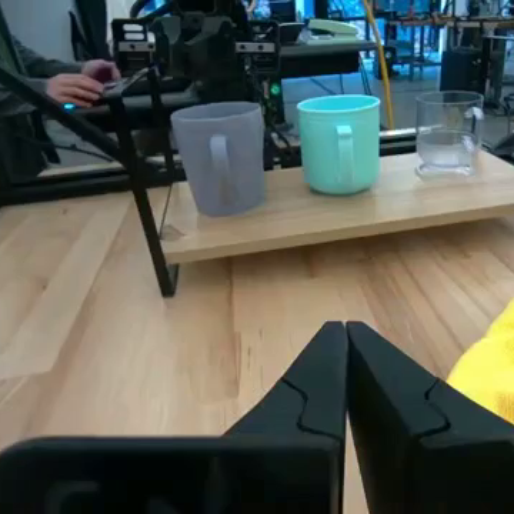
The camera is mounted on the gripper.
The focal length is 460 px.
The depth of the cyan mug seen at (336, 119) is 43.8 centimetres.
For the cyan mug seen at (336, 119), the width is 8.0 centimetres.
